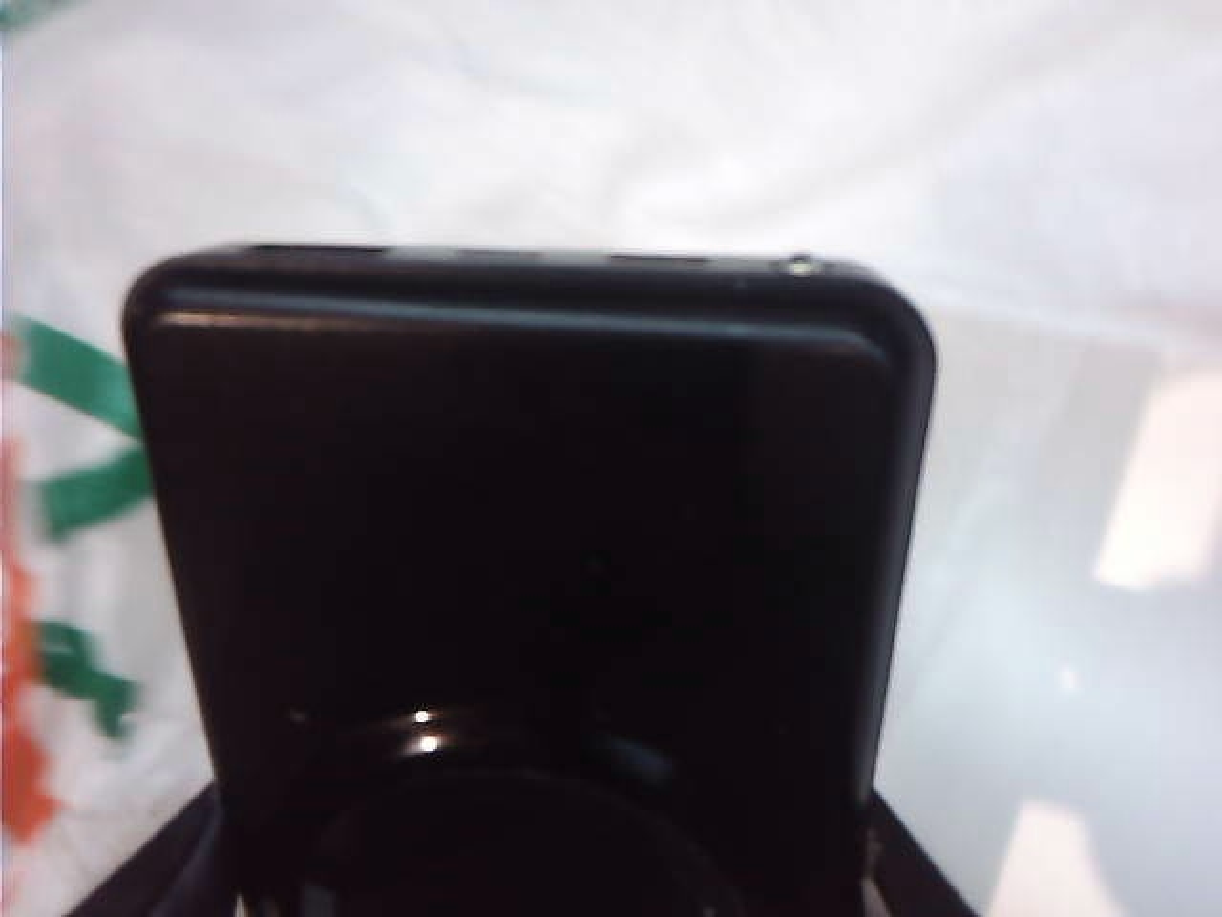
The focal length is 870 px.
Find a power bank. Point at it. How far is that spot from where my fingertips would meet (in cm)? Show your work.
Where the fingertips would meet: at (540, 793), depth ≈ 9.6 cm
Power bank: at (533, 574), depth ≈ 7.8 cm
Forward = object depth - fingertip depth = 7.8 - 9.6 = -1.8 cm
Right of the fingertips ≈ 0.1 cm
Down from the fingertips ≈ -2.7 cm
Distance = √(forward² + right² + down²) = √((-1.8)² + 0.1² + (-2.7)²) = 3.2 cm
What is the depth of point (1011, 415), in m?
0.175
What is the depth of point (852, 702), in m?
0.079
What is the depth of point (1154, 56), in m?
0.160
